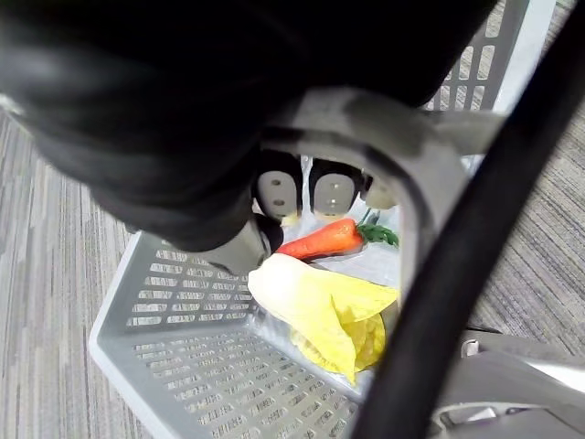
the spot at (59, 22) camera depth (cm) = 3.8
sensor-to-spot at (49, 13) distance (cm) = 3.8
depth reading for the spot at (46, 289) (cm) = 90.3
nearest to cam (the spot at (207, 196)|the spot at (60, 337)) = spot at (207, 196)
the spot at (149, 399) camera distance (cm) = 22.4
